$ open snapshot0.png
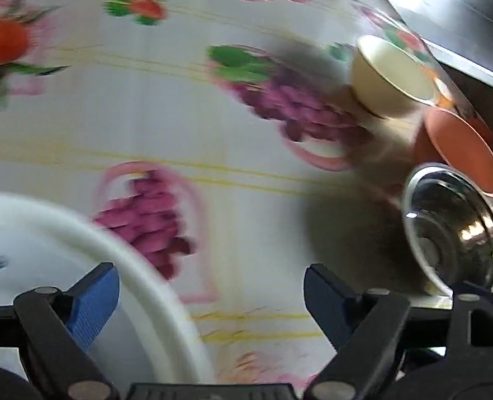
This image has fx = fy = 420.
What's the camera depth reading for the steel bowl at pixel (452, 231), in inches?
Around 14.3 inches
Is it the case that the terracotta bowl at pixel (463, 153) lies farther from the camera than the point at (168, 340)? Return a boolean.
True
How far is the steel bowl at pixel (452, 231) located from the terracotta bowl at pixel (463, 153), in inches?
Around 4.7 inches
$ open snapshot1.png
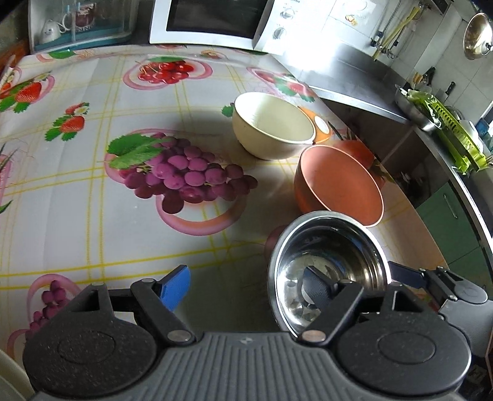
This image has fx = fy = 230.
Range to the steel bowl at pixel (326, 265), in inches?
Around 8.2 inches
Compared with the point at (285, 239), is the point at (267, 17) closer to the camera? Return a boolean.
False
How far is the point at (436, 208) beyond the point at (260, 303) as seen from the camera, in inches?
Around 23.4 inches
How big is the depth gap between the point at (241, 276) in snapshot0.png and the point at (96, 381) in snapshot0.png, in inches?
Around 8.4 inches
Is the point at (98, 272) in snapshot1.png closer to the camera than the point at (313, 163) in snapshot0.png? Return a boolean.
True
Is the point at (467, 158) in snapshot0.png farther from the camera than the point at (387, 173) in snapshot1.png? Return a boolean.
True
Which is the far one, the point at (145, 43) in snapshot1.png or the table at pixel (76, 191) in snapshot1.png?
The point at (145, 43) in snapshot1.png
